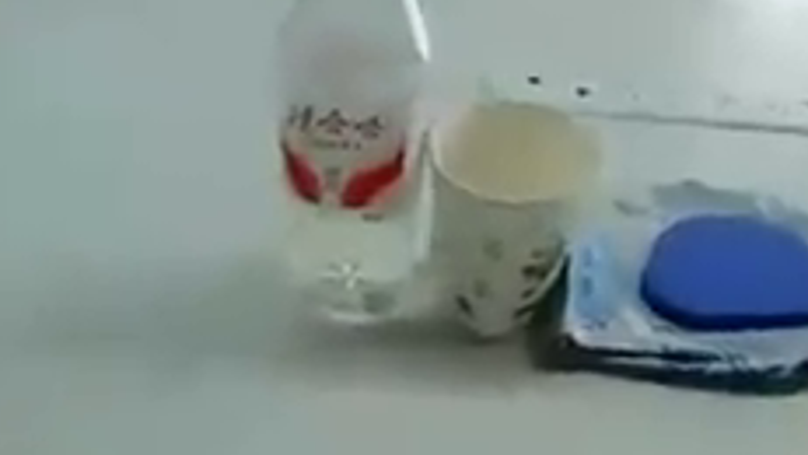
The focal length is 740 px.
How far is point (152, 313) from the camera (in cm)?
30.0
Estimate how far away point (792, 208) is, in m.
0.361
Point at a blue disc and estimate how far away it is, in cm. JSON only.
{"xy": [715, 274], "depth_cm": 32.0}
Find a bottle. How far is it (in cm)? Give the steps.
Location: (351, 47)
Opposite edges: (285, 96), (421, 96)
Size in the image = 421 − 285 = 136 px
True size ≈ 4.5 cm
Depth = focal length × true size / size in the image = 740 × 4.5 / 136 = 24.5 cm
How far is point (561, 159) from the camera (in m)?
0.287
